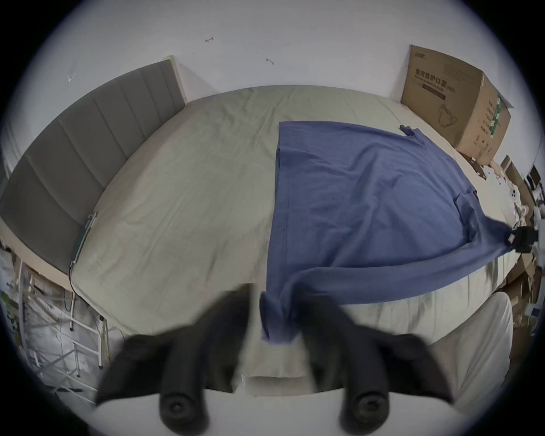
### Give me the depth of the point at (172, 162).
roughly 34.7 cm

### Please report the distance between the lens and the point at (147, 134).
roughly 52.6 cm

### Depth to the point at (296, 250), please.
roughly 19.5 cm

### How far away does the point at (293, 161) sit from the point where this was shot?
roughly 29.4 cm

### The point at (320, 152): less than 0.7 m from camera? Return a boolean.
true

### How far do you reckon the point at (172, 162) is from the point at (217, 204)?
roughly 22.9 cm

